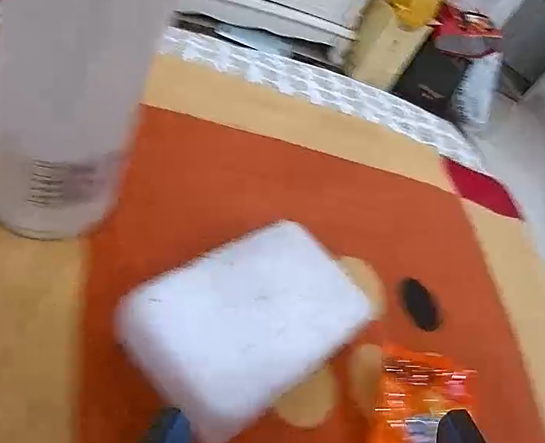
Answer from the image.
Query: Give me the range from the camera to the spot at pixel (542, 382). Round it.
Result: 10 inches.
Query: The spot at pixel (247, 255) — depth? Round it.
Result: 7 inches.
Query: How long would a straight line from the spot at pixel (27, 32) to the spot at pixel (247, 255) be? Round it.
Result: 5 inches.
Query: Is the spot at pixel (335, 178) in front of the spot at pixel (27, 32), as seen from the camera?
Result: No.
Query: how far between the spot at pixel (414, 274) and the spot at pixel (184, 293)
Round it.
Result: 6 inches.
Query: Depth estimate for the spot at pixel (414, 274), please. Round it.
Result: 11 inches.
